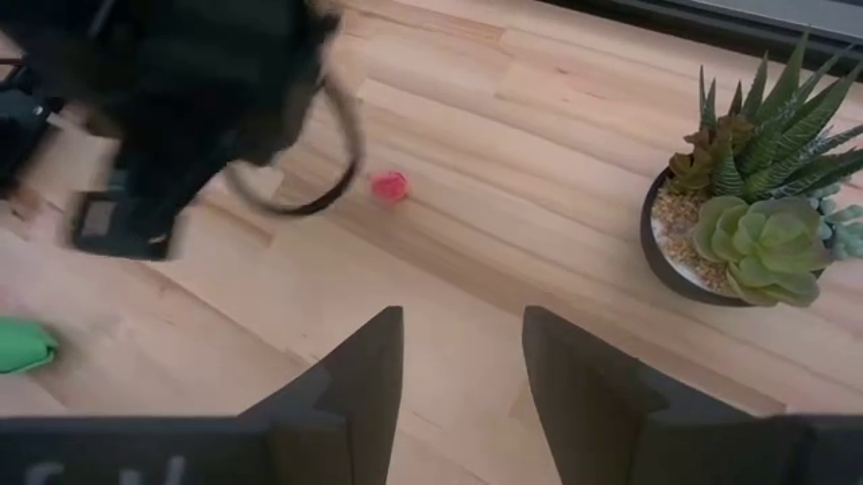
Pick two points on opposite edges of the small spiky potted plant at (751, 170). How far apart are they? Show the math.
Physical size ≈ 12.8 cm
Edge pixels: (751, 84), (751, 305)
Size in the image = 305 - 84 = 221 px
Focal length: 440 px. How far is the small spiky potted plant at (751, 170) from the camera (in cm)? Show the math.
Depth = focal length · physical size / size in the image = 440 · 12.8 / 221 = 25.5 cm
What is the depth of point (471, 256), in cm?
34.7
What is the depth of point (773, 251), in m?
0.233
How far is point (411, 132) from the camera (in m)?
0.391
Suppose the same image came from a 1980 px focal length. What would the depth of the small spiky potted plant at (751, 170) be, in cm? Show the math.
Depth = focal length · physical size / size in the image = 1980 · 12.8 / 221 = 114.7 cm
